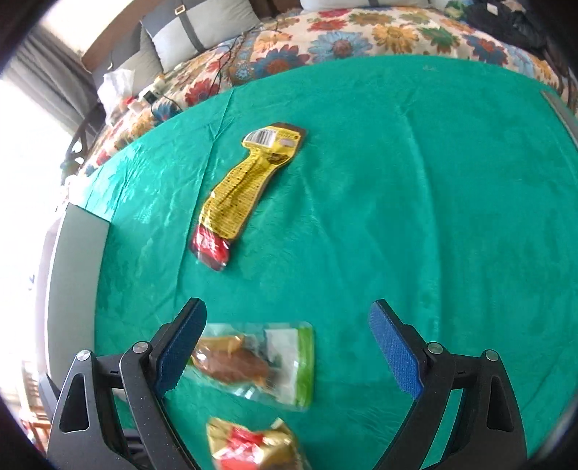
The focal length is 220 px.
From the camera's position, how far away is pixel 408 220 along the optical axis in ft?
0.494

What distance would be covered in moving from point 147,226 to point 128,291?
3.48 inches

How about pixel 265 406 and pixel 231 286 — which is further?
pixel 231 286

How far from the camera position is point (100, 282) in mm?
261

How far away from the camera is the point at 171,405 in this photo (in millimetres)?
156

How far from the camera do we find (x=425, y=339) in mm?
118

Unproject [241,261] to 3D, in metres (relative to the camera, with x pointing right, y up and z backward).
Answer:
(-0.040, -0.022, -0.185)

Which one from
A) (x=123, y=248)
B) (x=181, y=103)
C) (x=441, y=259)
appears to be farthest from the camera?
(x=181, y=103)

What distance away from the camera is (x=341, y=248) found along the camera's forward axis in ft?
0.530

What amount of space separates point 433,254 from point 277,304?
0.121 metres

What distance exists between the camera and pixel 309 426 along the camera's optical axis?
11.9 centimetres

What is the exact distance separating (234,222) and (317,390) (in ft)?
0.500

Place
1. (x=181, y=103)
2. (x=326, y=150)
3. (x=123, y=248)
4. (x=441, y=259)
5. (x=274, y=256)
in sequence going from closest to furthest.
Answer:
(x=441, y=259) < (x=274, y=256) < (x=326, y=150) < (x=123, y=248) < (x=181, y=103)

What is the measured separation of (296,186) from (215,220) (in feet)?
0.257

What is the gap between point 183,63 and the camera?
735 millimetres

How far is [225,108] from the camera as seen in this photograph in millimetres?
285

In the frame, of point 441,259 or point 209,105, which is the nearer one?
point 441,259

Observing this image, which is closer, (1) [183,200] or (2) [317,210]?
(2) [317,210]

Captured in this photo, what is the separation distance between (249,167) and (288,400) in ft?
0.664

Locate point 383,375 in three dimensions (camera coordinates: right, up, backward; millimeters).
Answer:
(64, -94, -118)

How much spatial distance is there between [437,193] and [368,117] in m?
0.105

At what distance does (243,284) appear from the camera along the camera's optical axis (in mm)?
178

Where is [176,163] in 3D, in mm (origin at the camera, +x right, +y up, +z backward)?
(-158, 102, -276)
